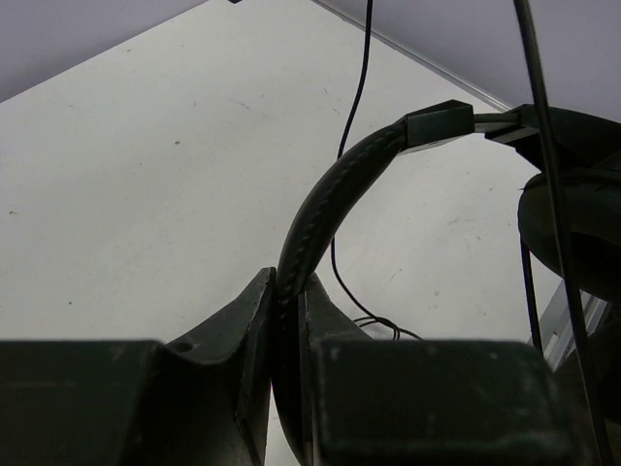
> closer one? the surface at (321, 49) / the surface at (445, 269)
surface at (445, 269)
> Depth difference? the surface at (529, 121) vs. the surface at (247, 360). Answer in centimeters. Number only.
5.9
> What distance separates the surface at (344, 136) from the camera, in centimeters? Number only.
53.5
